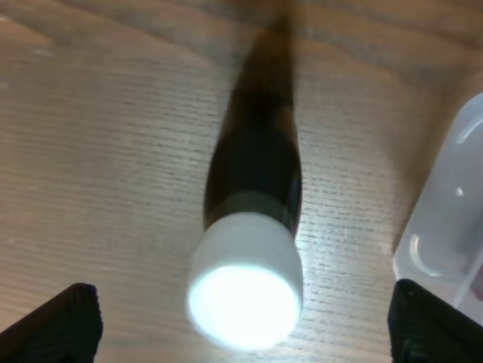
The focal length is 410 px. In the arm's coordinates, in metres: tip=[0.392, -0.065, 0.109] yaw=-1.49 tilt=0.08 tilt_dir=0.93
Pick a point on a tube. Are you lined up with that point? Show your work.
Tube: pixel (255, 183)
Spot straight below the gripper: (231, 294)
Error right in the image ~ 0.005 m
Error up in the image ~ 0.011 m
Image right, in the arm's axes = (cos(yaw), sin(yaw)) = (cos(-1.49), sin(-1.49)) = (0.081, -0.997)
Image up, in the arm's axes = (-sin(yaw), cos(yaw)) = (0.997, 0.081)
Move = error right * image right + error up * image up = 0.005 * (0.081, -0.997) + 0.011 * (0.997, 0.081) = (0.011, -0.004) m
Target = tip + move = (0.392, -0.065) + (0.011, -0.004) = (0.403, -0.069) m
Length of the move = sqrt(0.011**2 + (-0.004)**2) = 0.012 m
Lined up (within 0.02 m)? 0.012 < 0.02, so yes
